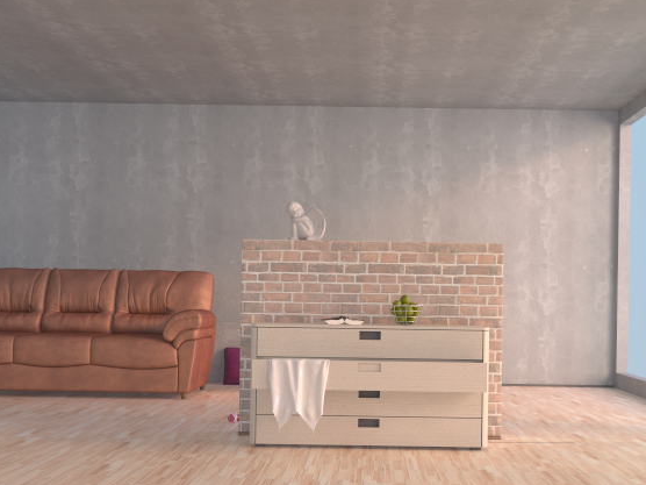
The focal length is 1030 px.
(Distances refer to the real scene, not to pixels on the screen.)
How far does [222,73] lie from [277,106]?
1.30 meters

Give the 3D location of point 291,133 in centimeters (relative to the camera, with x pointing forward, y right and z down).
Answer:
(930, -28, -97)

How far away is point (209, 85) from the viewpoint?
852 centimetres

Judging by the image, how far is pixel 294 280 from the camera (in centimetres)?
556

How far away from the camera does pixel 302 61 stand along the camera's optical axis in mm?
7585

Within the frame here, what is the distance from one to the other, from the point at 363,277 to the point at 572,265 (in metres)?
4.10

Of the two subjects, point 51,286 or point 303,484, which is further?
point 51,286

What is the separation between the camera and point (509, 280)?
9140 millimetres

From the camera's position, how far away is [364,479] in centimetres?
417

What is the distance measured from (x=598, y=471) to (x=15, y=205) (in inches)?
255

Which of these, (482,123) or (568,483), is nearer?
(568,483)

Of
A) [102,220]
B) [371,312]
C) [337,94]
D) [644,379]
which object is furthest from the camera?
[102,220]

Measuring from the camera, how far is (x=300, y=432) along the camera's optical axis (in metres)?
5.06

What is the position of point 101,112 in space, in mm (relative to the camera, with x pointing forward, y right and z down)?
(9389, -1974, -1157)

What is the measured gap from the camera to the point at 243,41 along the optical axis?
7.06 metres

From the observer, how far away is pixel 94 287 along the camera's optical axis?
8.27 m

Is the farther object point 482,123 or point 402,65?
point 482,123

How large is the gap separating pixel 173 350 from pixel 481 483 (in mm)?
3786

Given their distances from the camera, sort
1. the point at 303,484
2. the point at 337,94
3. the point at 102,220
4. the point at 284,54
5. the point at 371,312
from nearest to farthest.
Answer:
the point at 303,484
the point at 371,312
the point at 284,54
the point at 337,94
the point at 102,220

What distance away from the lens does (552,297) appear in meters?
9.11

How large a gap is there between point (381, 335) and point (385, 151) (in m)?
4.38

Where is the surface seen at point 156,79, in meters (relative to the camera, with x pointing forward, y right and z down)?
(8.35, -1.32, -1.29)

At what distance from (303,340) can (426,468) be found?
965 millimetres
